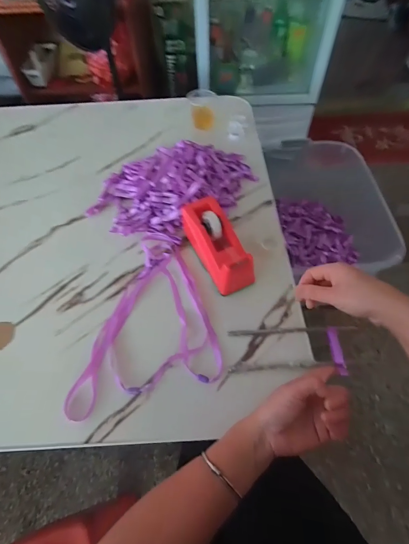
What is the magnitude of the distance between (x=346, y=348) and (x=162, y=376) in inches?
38.89

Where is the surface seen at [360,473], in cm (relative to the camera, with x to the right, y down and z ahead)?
(49.4, 63.7, 89.6)

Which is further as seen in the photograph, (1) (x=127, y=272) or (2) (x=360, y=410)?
(2) (x=360, y=410)

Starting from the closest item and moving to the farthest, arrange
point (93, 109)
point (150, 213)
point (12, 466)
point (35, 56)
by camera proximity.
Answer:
point (150, 213)
point (93, 109)
point (12, 466)
point (35, 56)

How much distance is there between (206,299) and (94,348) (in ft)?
0.571

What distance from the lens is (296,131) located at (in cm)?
154.9

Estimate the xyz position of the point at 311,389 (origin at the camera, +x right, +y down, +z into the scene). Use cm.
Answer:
(11.9, 13.1, 31.7)

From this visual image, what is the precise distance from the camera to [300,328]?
40.9 cm

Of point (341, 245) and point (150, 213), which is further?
point (341, 245)

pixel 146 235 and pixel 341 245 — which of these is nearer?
pixel 146 235

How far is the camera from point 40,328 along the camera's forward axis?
42.2 centimetres

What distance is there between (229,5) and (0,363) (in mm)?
2066

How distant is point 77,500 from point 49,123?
3.719 feet

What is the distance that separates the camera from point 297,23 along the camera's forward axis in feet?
5.054

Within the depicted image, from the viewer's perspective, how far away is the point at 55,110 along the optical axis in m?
0.783

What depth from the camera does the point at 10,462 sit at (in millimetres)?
945

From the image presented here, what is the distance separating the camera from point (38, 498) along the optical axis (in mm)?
905

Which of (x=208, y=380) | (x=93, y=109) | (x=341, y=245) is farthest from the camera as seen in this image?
(x=341, y=245)

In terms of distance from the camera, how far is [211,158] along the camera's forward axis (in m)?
0.598

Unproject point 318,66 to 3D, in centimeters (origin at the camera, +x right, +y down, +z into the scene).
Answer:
(56.4, -101.6, 139.8)

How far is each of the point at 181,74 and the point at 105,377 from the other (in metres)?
1.767

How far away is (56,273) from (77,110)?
490 millimetres

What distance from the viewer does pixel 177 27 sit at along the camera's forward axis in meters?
1.451
